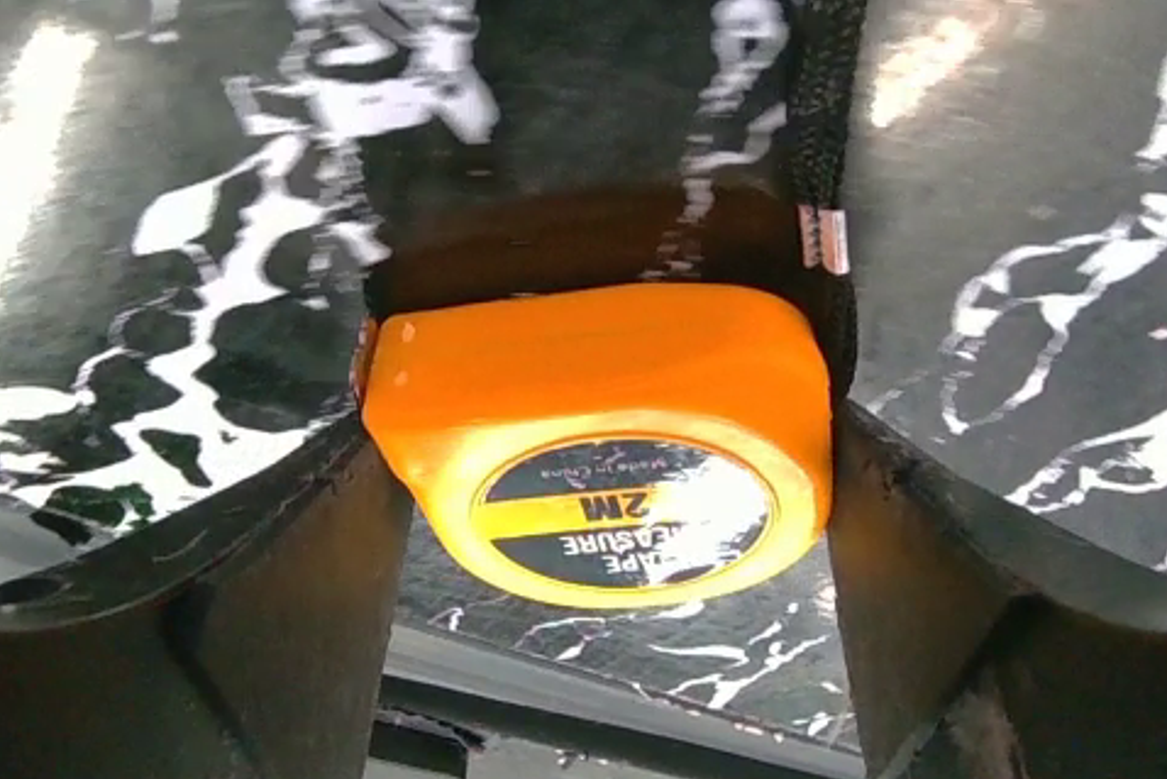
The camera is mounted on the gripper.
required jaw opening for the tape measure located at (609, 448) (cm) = 5.7
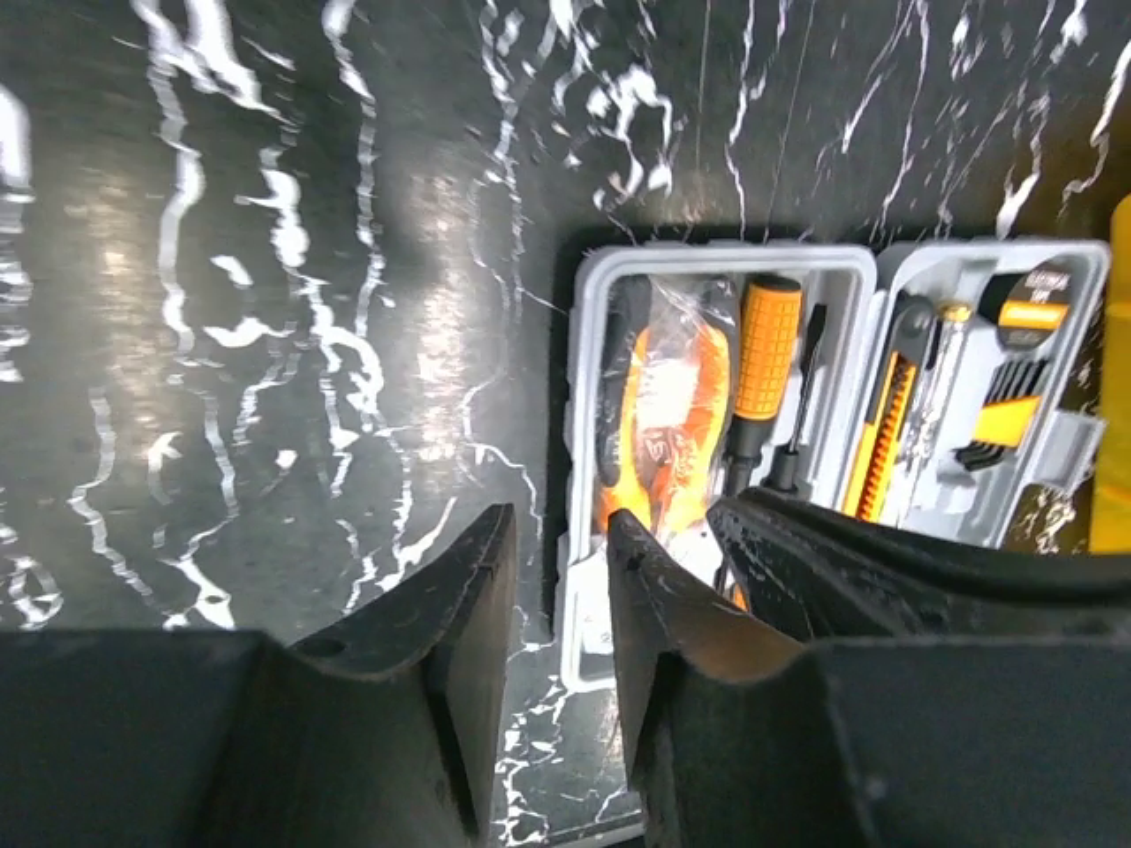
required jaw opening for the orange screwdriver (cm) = 1.8
